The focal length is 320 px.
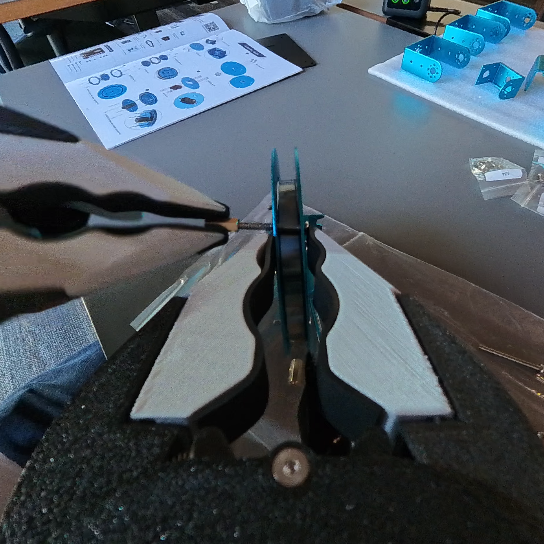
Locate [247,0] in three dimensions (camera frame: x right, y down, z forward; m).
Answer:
(-0.038, -0.476, 0.549)

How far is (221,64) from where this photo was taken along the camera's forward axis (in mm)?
477

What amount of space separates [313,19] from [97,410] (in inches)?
27.58

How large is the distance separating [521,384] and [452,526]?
0.645ft

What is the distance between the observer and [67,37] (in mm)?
1171

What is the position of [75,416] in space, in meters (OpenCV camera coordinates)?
(-0.039, 0.029, 0.067)

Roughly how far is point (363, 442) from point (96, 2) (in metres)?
1.162

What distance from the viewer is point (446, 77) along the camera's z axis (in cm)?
39.7

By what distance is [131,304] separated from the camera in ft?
0.846

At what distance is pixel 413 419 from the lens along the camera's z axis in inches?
2.41

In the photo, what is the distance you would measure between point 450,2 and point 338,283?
2.486ft

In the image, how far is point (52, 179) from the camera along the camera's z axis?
0.427 ft

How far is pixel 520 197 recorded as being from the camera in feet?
0.888

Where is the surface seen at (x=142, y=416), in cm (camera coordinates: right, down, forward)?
(-2.5, 2.9, 6.6)

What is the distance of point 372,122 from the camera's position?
36.3cm

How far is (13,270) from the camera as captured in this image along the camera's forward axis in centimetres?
12.6

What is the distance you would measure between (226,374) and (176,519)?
0.093ft

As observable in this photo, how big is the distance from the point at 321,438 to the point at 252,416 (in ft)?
0.431
